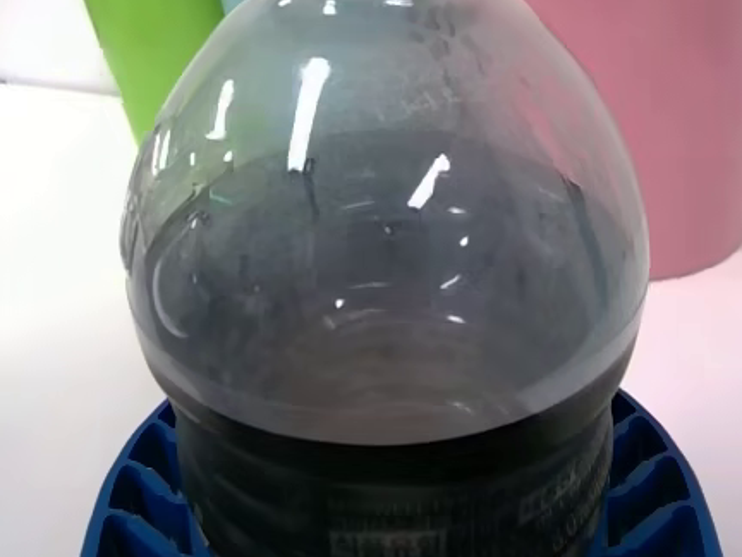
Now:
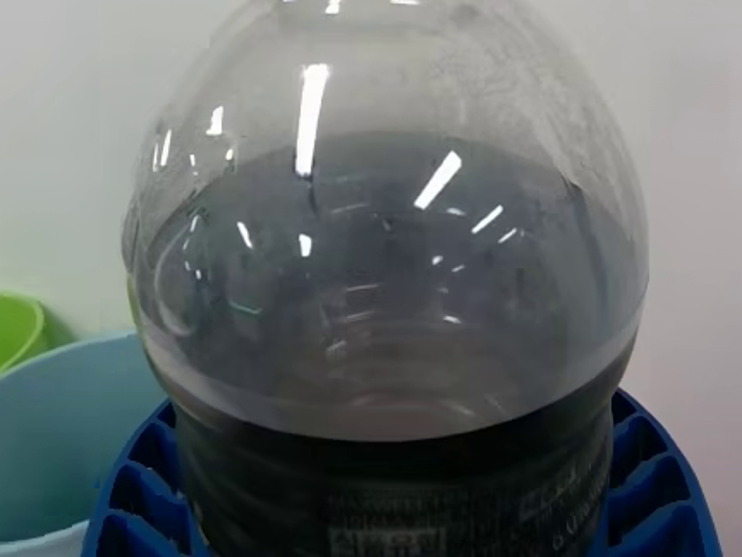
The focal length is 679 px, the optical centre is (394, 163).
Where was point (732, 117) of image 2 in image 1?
out of view
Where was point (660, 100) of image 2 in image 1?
out of view
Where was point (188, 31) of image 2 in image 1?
out of view
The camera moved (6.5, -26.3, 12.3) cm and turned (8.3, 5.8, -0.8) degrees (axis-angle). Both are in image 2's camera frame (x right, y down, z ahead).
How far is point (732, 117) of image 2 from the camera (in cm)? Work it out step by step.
Same point in image 1: out of view, so can't triangulate
Depth: about 27.7 cm
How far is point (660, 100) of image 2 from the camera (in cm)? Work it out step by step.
Same point in image 1: out of view, so can't triangulate
Depth: about 28.0 cm
